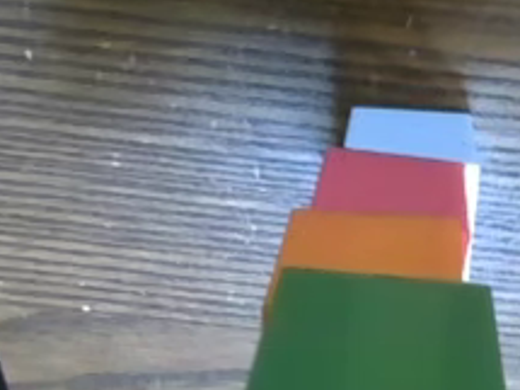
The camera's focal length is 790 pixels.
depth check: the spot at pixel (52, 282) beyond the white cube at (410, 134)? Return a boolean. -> True
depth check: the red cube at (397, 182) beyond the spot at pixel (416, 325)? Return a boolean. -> True
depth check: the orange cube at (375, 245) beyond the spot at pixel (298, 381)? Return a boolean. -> True
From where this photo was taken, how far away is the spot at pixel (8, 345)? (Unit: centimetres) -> The spot at pixel (8, 345) sits about 21.6 centimetres away.
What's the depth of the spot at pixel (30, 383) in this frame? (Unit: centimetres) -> Maybe 22.0 centimetres.
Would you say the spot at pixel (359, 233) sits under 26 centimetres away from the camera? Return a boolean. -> True
